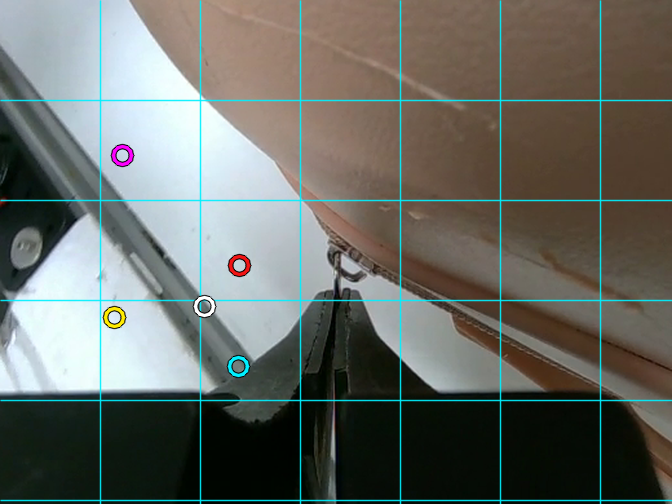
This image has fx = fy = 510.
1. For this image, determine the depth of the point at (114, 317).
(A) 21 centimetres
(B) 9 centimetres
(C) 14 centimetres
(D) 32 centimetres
(D)
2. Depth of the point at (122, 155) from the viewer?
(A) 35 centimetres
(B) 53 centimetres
(A)
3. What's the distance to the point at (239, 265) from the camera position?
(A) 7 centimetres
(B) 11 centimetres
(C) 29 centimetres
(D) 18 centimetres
(C)
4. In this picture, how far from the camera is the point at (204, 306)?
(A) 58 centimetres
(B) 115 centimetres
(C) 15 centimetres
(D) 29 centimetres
(D)
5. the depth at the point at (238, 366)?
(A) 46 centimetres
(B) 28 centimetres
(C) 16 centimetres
(B)
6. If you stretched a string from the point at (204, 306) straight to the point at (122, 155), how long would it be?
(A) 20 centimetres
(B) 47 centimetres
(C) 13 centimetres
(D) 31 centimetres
(C)
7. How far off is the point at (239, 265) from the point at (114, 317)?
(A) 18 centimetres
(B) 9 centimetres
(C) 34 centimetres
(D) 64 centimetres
(B)
